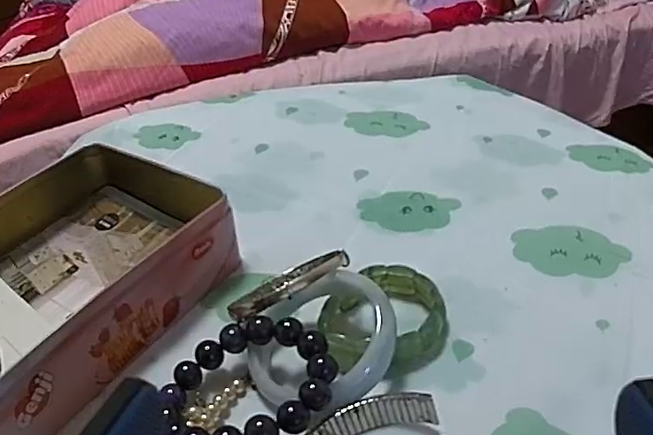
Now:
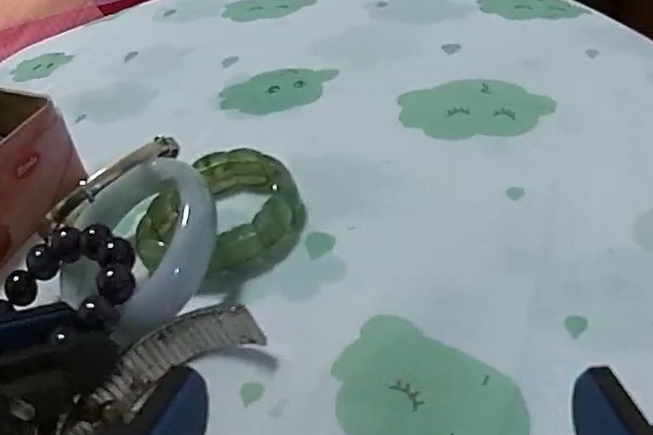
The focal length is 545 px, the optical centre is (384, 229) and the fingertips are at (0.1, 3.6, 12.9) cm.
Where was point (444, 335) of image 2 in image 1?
[560, 424]
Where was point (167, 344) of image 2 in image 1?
[358, 417]
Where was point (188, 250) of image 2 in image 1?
[384, 352]
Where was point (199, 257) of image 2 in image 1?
[386, 356]
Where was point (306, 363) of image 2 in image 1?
out of view
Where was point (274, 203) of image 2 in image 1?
[433, 317]
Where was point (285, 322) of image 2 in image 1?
[445, 407]
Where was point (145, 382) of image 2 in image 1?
out of view
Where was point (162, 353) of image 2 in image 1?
[353, 423]
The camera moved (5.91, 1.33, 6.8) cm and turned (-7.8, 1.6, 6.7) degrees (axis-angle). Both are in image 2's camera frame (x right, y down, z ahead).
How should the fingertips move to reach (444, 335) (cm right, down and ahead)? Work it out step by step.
In image 1: (560, 424)
Lens distortion: too large to triangulate
Estimated depth ≈ 15.9 cm
Right of the camera = (x - centre x) × depth / focal length = (444 - 384) × 15.9 / 545 = 1.8 cm
Down from the camera = (y - centre y) × depth / focal length = (335 - 229) × 15.9 / 545 = 3.1 cm
Offset = (right, down, depth) - fingertips = (1.8, 3.1, 15.9) - (0.1, 3.6, 12.9) = (1.7, -0.5, 3.0) cm
Is that point where the fingertips would close? no
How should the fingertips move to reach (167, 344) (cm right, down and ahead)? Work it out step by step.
In image 1: (358, 417)
Lens distortion: too large to triangulate
Estimated depth ≈ 15.8 cm
Right of the camera ≈ -6.8 cm
Down from the camera ≈ 3.6 cm
Offset = (right, down, depth) - fingertips = (-6.8, 3.6, 15.8) - (0.1, 3.6, 12.9) = (-6.9, 0.0, 2.9) cm
Is that point where the fingertips would close? no
